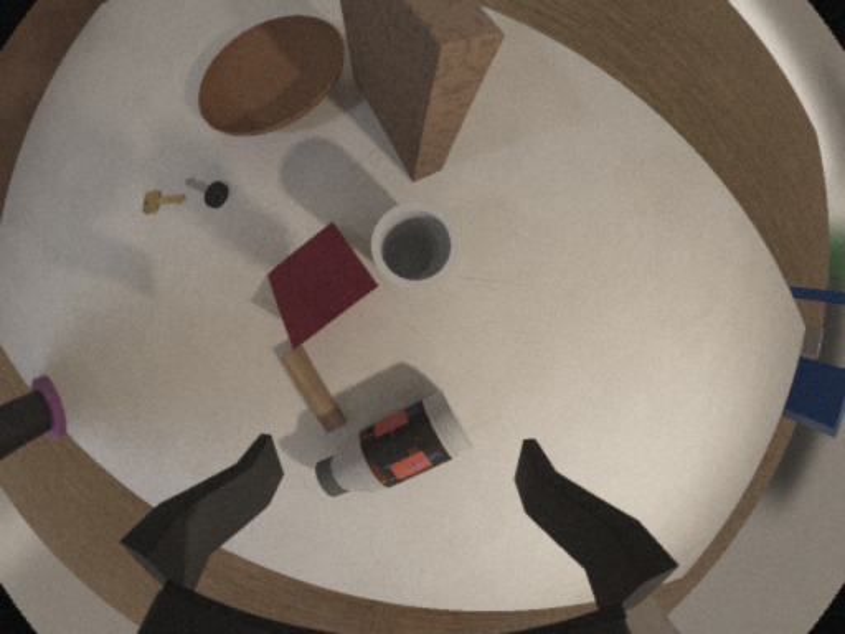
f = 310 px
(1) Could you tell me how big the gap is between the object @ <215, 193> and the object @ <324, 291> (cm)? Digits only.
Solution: 7.0
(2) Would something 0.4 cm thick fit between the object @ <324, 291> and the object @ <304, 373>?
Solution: yes
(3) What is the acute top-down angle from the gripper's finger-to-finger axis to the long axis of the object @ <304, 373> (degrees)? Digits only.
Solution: 63
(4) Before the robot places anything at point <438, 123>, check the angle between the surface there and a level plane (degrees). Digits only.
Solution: 90
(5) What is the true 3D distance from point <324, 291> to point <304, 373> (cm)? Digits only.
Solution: 6.7
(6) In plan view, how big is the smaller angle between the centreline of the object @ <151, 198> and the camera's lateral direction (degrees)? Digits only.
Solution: 5
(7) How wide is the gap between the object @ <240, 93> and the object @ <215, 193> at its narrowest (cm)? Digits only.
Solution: 4.0
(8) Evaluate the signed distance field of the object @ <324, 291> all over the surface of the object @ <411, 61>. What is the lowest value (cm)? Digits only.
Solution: 6.2
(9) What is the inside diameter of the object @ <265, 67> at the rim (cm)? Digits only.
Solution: 11.4
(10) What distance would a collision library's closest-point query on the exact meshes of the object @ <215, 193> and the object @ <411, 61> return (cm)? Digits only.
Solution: 12.6
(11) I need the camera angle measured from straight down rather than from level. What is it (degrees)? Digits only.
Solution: 9
